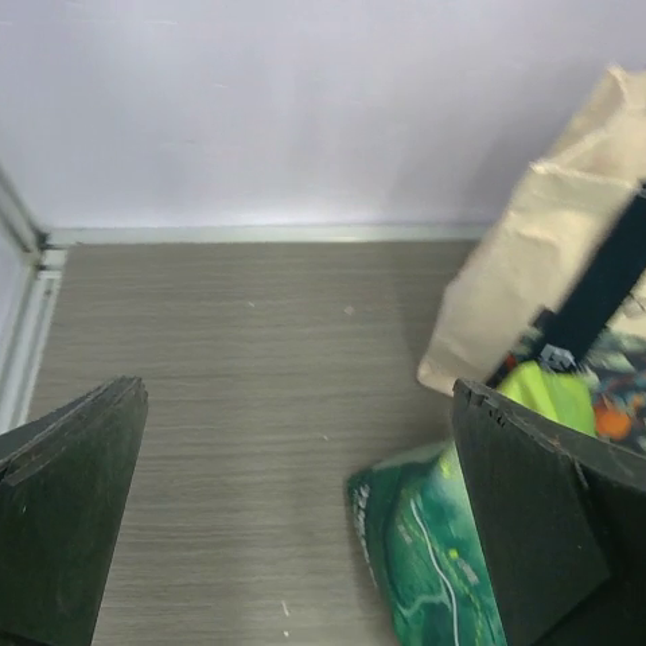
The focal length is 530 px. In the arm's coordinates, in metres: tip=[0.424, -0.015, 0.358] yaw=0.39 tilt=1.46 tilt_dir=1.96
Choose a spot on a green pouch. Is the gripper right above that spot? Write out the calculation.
Green pouch: pixel (413, 521)
Where the gripper would land: (297, 573)
Error right in the picture ≈ 0.074 m
Error up in the picture ≈ 0.013 m
Picture right, in the arm's axes = (cos(yaw), sin(yaw)) = (cos(0.39), sin(0.39)) = (0.925, 0.380)
Picture up, in the arm's axes = (-sin(yaw), cos(yaw)) = (-0.380, 0.925)
Move = error right × picture right + error up × picture up = 0.074 × (0.925, 0.380) + 0.013 × (-0.380, 0.925) = (0.064, 0.040) m
New position = tip + move = (0.424, -0.015) + (0.064, 0.040) = (0.488, 0.025) m
Length of the move = √(0.064² + 0.040²) = 0.075 m
Lined up (within 0.02 m)? 0.075 ≥ 0.02, so no
